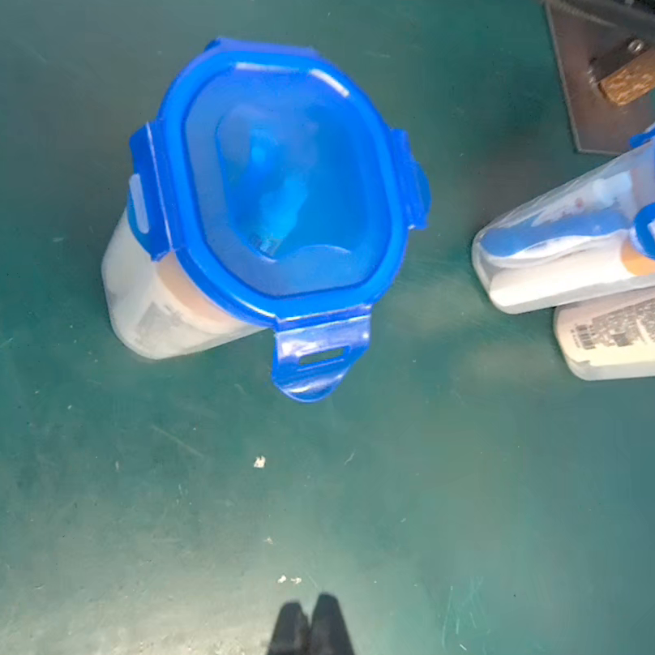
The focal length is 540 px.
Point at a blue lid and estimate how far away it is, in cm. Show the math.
Location: (283, 186)
Edge pixels: (169, 88), (378, 297)
Span in pixels = √((378 − 169)² + (297 − 88)²) = 296 px
True span ≈ 8.2 cm
Depth = focal length × true span ÷ span in pixels = 540 × 8.2 ÷ 296 = 15.0 cm
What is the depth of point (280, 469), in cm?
29.6
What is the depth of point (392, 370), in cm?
34.4
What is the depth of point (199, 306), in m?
0.181
